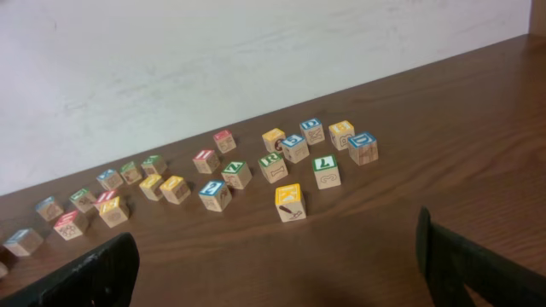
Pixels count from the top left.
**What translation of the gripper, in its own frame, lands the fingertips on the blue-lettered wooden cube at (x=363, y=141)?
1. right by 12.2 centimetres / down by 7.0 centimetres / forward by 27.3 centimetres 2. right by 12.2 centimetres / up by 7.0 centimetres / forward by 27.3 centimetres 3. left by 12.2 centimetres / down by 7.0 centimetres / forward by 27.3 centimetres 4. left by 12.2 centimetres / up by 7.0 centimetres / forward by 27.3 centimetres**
1.

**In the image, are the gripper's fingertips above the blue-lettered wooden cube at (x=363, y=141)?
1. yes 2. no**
2.

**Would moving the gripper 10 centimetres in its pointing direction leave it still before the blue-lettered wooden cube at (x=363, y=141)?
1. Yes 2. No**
1.

